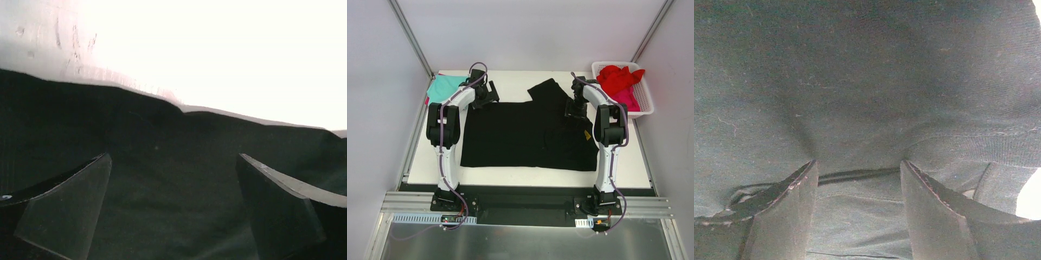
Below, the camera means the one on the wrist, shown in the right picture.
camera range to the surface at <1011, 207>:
189 millimetres.
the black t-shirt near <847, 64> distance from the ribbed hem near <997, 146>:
93 millimetres.
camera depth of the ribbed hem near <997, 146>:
134 millimetres.
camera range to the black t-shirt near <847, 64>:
103 millimetres.
